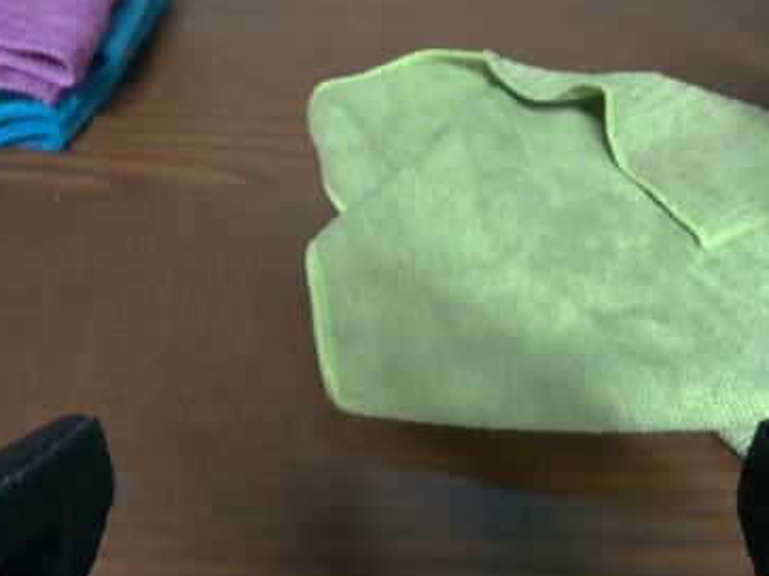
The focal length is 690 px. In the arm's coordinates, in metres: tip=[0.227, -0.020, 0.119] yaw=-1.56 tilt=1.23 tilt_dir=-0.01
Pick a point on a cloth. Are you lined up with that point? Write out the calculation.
Cloth: pixel (606, 263)
Where the gripper would land if lowered vertically: below the image
Error right in the image ≈ 0.087 m
Error up in the image ≈ 0.147 m
Image right, in the arm's axes = (cos(yaw), sin(yaw)) = (cos(-1.56), sin(-1.56)) = (0.011, -1.000)
Image up, in the arm's axes = (-sin(yaw), cos(yaw)) = (1.000, 0.011)
Move = error right × image right + error up × image up = 0.087 × (0.011, -1.000) + 0.147 × (1.000, 0.011) = (0.148, -0.085) m
New position = tip + move = (0.227, -0.020) + (0.148, -0.085) = (0.375, -0.105) m
Distance to move = √(0.148² + (-0.085)²) = 0.171 m
Lined up (within 0.02 m)? 0.171 ≥ 0.02, so no
